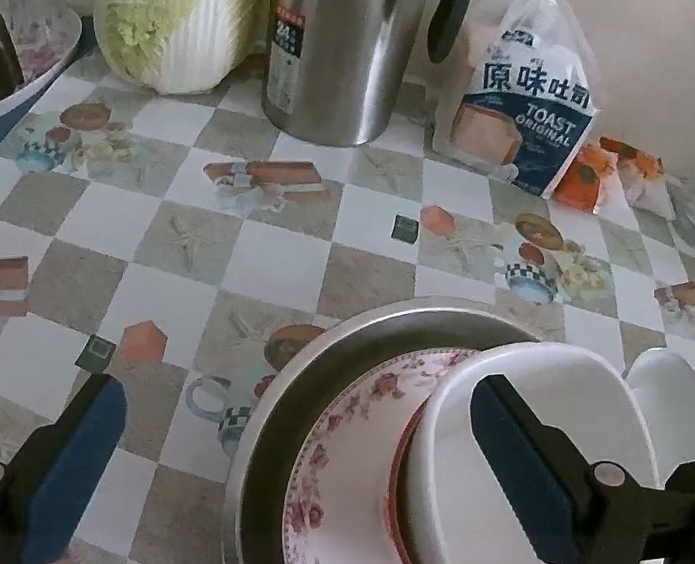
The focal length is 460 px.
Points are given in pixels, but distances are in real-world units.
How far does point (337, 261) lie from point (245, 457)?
176mm

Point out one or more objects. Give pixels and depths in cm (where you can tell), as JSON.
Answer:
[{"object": "square white bowl", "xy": [461, 500]}, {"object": "floral plate", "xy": [343, 496], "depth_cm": 20.9}]

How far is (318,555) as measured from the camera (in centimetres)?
18.8

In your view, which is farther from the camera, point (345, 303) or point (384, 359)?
point (345, 303)

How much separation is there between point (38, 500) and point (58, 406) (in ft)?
0.692

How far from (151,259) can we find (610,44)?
0.522 metres

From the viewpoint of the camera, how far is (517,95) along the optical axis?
33.9 cm

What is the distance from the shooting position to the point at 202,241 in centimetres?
31.6

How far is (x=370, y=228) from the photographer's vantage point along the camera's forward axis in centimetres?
35.4

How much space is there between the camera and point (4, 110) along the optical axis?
1.102 feet

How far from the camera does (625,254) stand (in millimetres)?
409

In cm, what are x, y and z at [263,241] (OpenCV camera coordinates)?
(-6.1, -2.9, 32.7)

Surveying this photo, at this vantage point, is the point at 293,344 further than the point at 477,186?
No

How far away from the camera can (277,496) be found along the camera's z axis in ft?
0.601

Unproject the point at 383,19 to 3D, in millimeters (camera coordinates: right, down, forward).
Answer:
(32, -200, 310)

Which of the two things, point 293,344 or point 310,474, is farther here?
point 293,344

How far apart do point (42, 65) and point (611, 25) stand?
24.76 inches

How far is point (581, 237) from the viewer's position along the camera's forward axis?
40.6 cm
